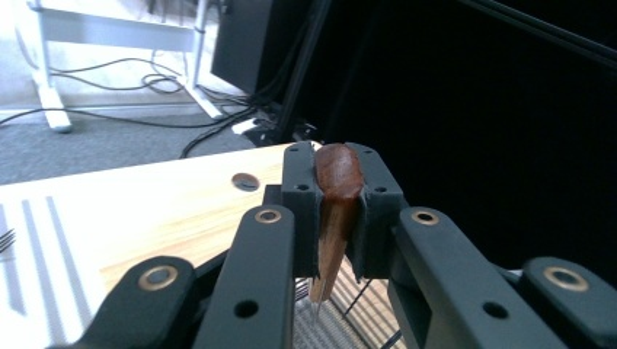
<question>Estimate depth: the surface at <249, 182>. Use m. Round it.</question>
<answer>0.56 m</answer>
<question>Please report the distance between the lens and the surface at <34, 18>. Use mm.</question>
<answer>1427 mm</answer>
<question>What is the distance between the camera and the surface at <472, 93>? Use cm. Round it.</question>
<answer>114 cm</answer>
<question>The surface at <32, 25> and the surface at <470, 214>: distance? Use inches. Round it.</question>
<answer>83 in</answer>
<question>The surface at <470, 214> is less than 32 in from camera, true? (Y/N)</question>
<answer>N</answer>
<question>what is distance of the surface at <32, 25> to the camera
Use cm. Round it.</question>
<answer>145 cm</answer>
